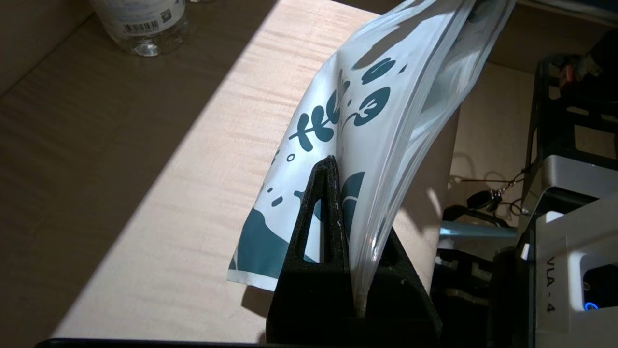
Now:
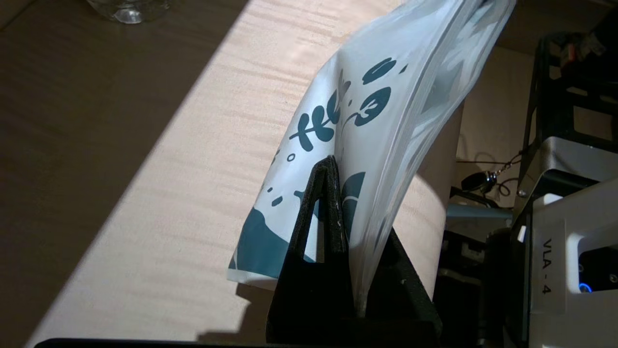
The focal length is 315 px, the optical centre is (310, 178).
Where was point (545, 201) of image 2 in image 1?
[548, 218]
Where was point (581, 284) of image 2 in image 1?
[587, 303]
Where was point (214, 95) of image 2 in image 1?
[221, 119]
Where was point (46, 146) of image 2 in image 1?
[71, 166]
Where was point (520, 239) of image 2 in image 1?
[524, 257]
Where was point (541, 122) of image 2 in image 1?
[542, 141]
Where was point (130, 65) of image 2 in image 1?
[146, 93]
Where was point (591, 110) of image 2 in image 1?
[592, 129]
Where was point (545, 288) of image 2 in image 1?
[549, 306]
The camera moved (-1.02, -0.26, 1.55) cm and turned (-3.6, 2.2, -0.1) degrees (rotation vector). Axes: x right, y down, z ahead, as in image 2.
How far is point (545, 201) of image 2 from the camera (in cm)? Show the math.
Same point in image 1: (548, 218)
Lens distortion: small
Without the rotation = (548, 218) rotated by (3.6, -2.2, 0.1) degrees = (528, 198)
Shift in x = 528 - 545 = -17 px
Pixels from centre = 528 - 310 = 218 px
Depth = (focal length · move right - pixels from centre · move ahead) / shift = (315 · (-1.02) - 218 · 1.55) / (-17) = (-321.3 - 337.9) / (-17) = -659.2 / (-17) = 38.8 cm
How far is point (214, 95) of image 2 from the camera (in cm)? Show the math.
Same point in image 1: (221, 119)
Lens distortion: small
Without the rotation = (221, 119) rotated by (3.6, -2.2, 0.1) degrees = (207, 97)
Shift in x = 207 - 214 = -7 px, too small to triangulate
Depth ≈ 23.0 cm
